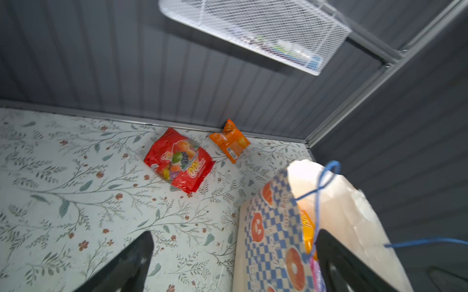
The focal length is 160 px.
To switch this shot from landscape to portrait, suppose you rotate it a quarter turn to the right, clockwise. Would the red fruit-gummy packet at [178, 159] then sit above or below the yellow-orange packet at [307, 224]?
Above
If the yellow-orange packet at [307, 224] and the red fruit-gummy packet at [178, 159] traded places, would the yellow-orange packet at [307, 224] then be on the right or left of the red fruit-gummy packet at [178, 159] in the photo?
Left
Sweeping a ruler's edge top-to-bottom across the picture, which object does it meet first, the red fruit-gummy packet at [178, 159] or the yellow-orange packet at [307, 224]?
The red fruit-gummy packet
